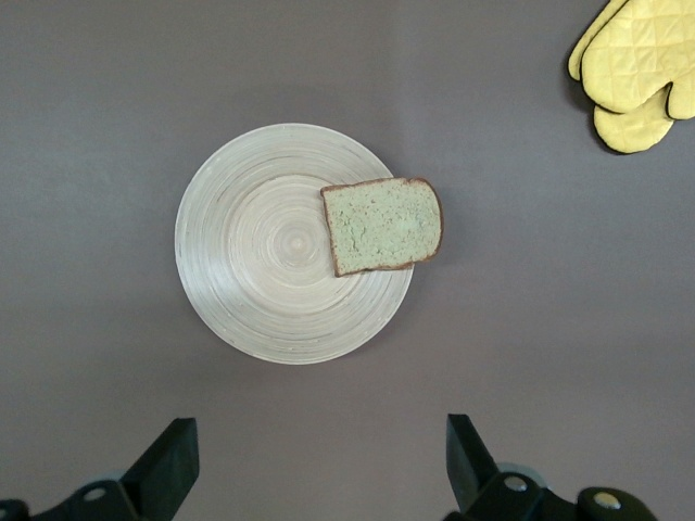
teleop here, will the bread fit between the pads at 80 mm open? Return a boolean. False
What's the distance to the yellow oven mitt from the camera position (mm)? 515 mm.
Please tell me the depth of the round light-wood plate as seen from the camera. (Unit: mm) 559 mm.
